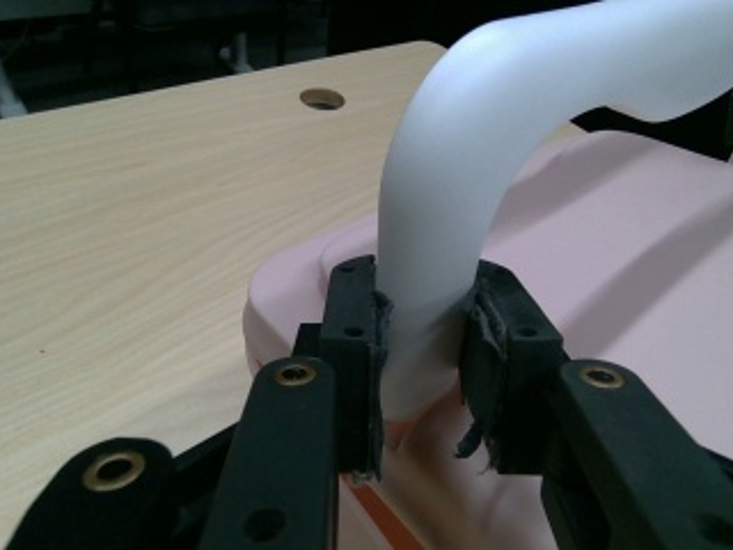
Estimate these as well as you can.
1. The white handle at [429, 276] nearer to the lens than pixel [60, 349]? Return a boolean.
True
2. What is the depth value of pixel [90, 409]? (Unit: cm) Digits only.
27.2
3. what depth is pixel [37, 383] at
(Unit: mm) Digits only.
278
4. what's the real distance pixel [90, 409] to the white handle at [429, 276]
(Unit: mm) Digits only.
255
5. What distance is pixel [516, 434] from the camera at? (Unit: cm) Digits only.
7.7
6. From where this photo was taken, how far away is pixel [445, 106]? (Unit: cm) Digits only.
7.8
